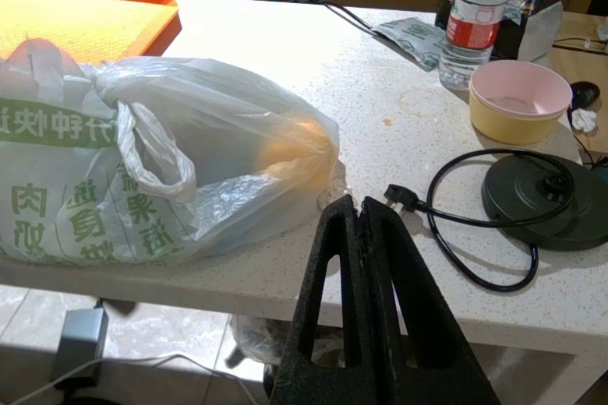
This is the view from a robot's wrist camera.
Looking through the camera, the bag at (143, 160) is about 15.1 in away.
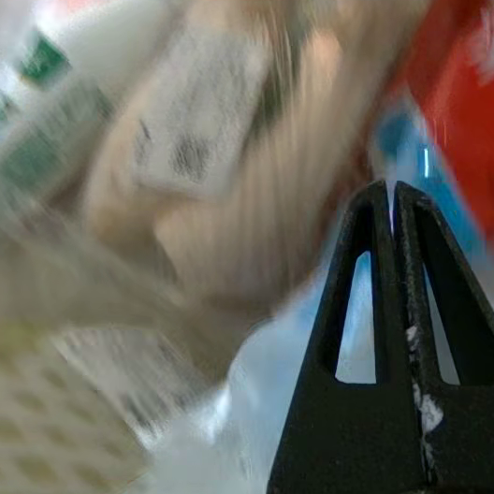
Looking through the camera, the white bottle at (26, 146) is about 8.9 in away.
